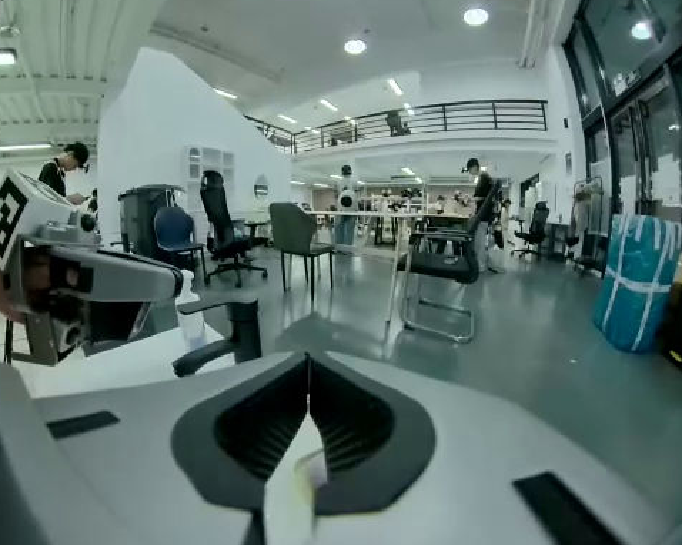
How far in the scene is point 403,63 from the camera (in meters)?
4.537

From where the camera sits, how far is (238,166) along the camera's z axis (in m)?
3.740

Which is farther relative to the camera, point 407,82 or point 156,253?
point 407,82

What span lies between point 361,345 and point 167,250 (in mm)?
1934

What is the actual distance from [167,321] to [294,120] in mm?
8558

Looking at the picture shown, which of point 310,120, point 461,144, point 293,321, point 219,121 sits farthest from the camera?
point 310,120

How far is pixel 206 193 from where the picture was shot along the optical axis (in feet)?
5.625

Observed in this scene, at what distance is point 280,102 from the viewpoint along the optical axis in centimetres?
624.3

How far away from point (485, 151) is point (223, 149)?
20.149 ft

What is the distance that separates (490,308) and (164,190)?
11.283ft

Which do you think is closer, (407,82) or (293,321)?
(293,321)

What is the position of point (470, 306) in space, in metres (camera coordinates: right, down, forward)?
(1.162, 0.316, 1.851)

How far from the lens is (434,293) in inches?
84.92

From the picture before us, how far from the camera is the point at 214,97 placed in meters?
2.809

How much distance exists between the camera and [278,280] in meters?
2.318

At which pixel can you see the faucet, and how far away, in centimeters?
[244, 333], 25.9 centimeters

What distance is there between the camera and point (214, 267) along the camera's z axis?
100.25 inches

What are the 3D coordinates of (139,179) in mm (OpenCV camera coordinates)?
(-2680, -1204, 1953)
